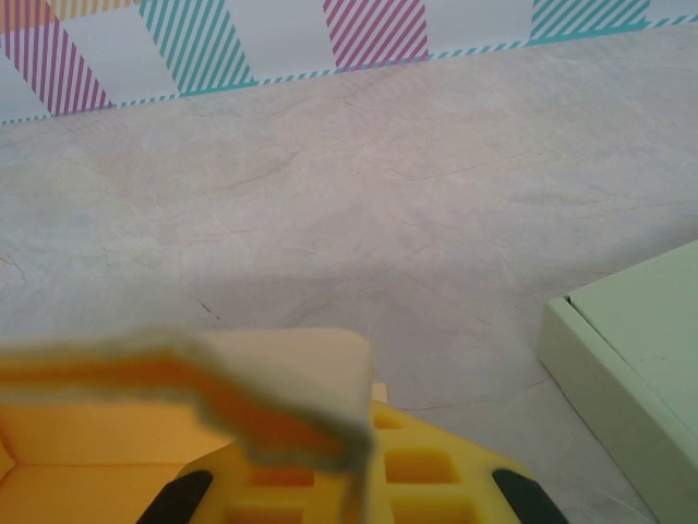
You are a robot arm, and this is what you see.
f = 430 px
the spot at (352, 132) z-depth = 316 mm
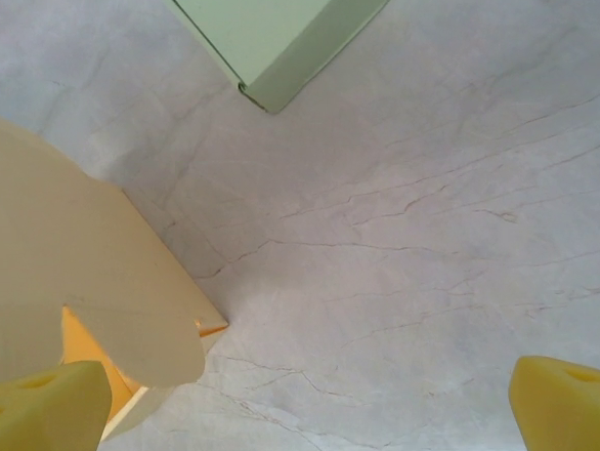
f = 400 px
the spot at (92, 109) z-depth = 353 mm
